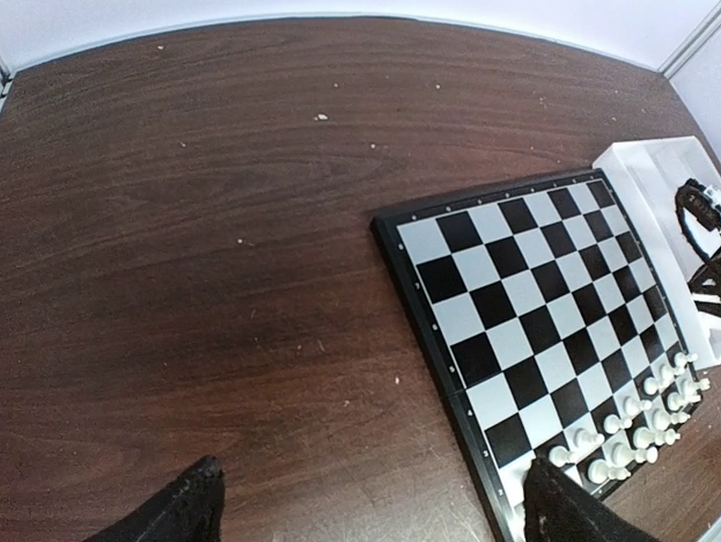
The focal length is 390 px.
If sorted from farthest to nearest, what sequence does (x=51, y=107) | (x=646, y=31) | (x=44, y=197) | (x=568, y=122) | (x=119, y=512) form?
(x=646, y=31)
(x=568, y=122)
(x=51, y=107)
(x=44, y=197)
(x=119, y=512)

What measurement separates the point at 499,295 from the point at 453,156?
0.14m

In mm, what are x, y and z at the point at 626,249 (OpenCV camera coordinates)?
(269, -23, 331)

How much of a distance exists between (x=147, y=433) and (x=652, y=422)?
1.352 feet

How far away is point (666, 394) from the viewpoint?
11.00 inches

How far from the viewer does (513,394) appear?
0.842 ft

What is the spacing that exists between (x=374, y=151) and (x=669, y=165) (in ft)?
1.47

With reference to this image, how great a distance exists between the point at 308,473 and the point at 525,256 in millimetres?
235

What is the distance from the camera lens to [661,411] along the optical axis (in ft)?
0.87

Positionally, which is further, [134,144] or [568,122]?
[568,122]

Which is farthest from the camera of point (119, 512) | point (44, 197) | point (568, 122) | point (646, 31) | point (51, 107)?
point (646, 31)

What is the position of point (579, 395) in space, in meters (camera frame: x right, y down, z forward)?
(0.173, 0.098, 0.264)

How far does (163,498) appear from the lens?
6.7 centimetres

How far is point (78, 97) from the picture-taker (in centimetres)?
30.7

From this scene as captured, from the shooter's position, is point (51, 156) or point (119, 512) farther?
point (51, 156)

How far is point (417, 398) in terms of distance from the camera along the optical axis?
0.26m

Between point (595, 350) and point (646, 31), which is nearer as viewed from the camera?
point (595, 350)

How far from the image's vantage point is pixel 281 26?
384mm

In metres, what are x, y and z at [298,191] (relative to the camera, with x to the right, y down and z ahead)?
(-0.050, -0.063, 0.305)

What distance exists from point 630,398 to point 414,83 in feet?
1.22

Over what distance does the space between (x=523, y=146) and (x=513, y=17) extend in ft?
0.92

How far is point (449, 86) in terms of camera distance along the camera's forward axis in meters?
0.39

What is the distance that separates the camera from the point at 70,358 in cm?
22.5
